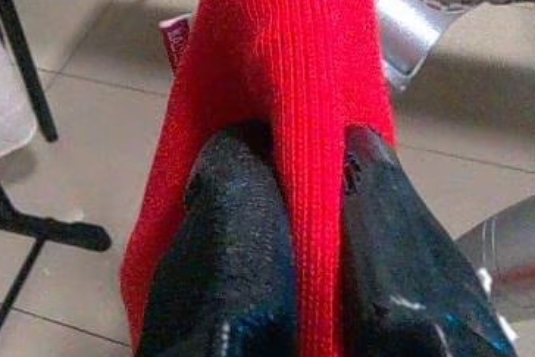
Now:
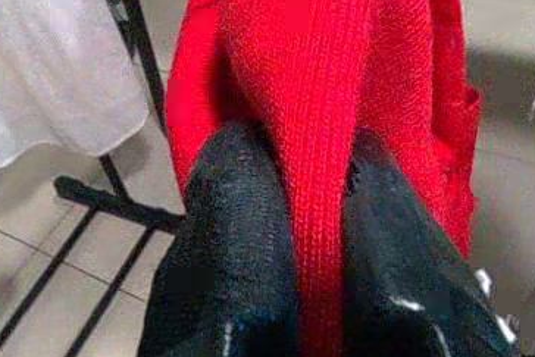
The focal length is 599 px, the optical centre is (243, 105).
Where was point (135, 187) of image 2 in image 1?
[19, 197]
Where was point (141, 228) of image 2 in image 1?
[31, 240]
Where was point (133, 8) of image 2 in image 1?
[6, 10]
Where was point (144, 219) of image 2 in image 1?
[32, 231]
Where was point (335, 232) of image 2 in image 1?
on the gripper
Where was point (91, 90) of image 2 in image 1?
out of view
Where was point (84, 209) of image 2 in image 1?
out of view
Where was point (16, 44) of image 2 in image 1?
out of view
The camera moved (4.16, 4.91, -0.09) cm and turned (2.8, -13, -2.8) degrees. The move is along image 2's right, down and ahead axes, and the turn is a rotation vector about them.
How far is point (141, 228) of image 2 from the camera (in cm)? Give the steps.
In image 1: (31, 240)
Lens distortion: small
With the camera's turn undone = (31, 240) rotated by (-2.8, 13, 2.8) degrees = (167, 256)
Shift in y = 256 - 228 = 28 px
Pixels from centre = 256 - 105 = 151 px
Depth = (focal length * move down - pixels from centre * move ahead) / shift = (599 * 4.91 - 151 * (-0.09)) / 28 = (2941.09 - (-13.59)) / 28 = 2954.68 / 28 = 105.5 cm
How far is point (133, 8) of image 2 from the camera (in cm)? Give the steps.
In image 1: (6, 10)
Lens distortion: small
With the camera's turn undone = (6, 10) rotated by (-2.8, 13, 2.8) degrees = (157, 37)
Shift in y = 37 - 8 = 29 px
Pixels from centre = 37 - 105 = -68 px
Depth = (focal length * move down - pixels from centre * move ahead) / shift = (599 * 4.91 - (-68) * (-0.09)) / 29 = (2941.09 - 6.12) / 29 = 2934.97 / 29 = 101.2 cm
